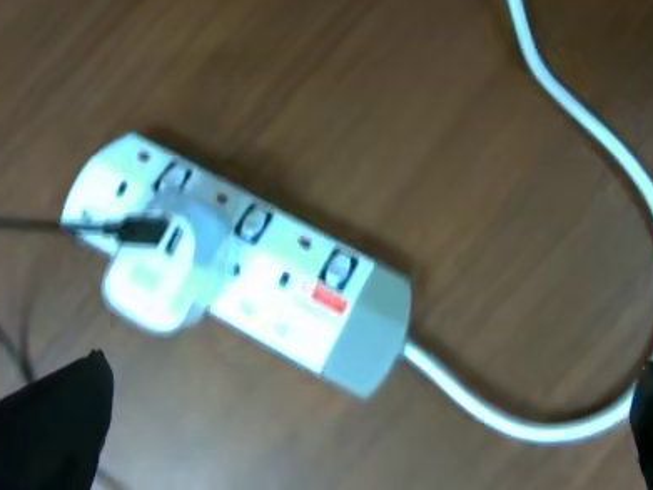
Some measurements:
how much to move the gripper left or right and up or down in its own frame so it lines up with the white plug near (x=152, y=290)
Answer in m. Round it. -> Go 0.11 meters left and 0.09 meters down.
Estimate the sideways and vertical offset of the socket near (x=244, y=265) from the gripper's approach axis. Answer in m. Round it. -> It's 0.07 meters left and 0.09 meters down.
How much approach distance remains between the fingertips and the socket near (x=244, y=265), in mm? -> Something like 180 millimeters.
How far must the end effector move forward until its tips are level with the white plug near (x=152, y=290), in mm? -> Still 150 millimeters.
